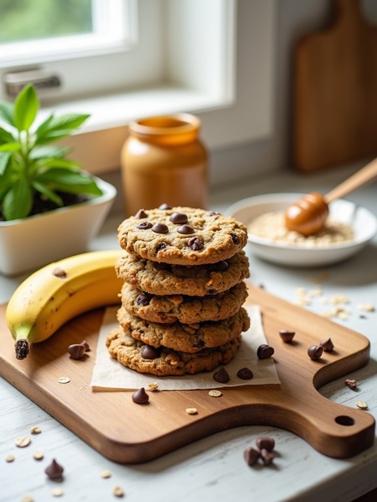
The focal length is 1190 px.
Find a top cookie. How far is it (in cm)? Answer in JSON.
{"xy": [182, 235], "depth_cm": 74.1}
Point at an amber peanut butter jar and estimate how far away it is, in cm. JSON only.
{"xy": [164, 163], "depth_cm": 94.8}
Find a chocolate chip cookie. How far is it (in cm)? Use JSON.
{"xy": [168, 356], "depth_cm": 74.8}
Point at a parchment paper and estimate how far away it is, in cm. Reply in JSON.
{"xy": [200, 380], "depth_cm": 74.3}
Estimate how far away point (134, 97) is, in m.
1.09
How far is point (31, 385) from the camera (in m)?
0.74
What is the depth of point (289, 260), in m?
0.92
